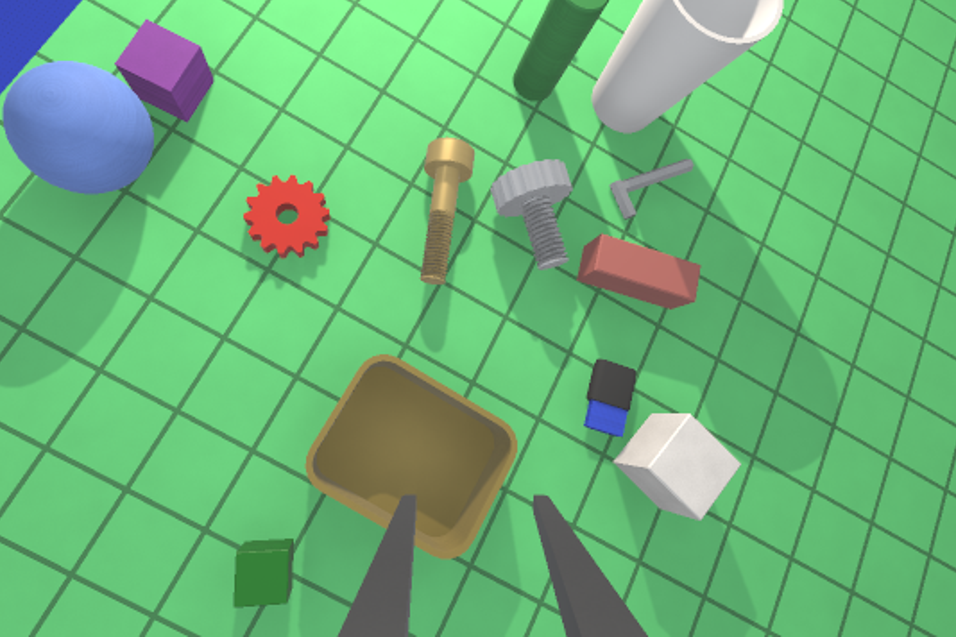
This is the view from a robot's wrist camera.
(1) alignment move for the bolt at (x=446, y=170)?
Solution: Left by 0.5 cm, up by 9.3 cm
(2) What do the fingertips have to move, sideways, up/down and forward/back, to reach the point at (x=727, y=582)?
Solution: Right by 17.0 cm, down by 15.8 cm, forward by 15.7 cm
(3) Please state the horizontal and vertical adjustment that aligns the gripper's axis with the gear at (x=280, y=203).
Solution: Left by 10.4 cm, up by 7.4 cm
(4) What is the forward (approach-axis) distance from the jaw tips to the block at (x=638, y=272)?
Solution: 19.9 cm
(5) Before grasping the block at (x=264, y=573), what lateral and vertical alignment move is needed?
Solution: Left by 9.8 cm, down by 10.6 cm
